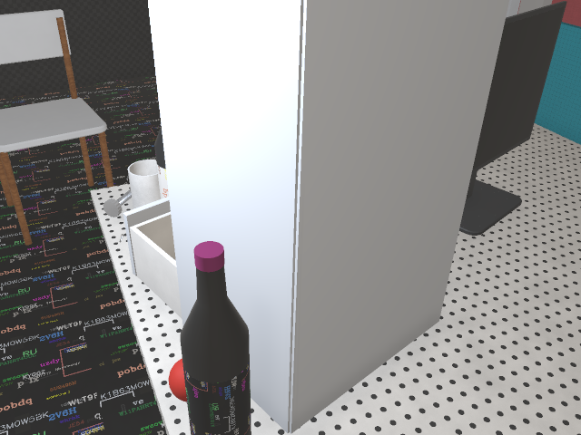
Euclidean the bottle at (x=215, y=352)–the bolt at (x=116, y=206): 652 millimetres
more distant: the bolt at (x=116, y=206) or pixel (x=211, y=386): the bolt at (x=116, y=206)
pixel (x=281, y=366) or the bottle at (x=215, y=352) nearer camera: the bottle at (x=215, y=352)
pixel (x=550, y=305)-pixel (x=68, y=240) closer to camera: pixel (x=550, y=305)
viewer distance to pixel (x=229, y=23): 520 millimetres
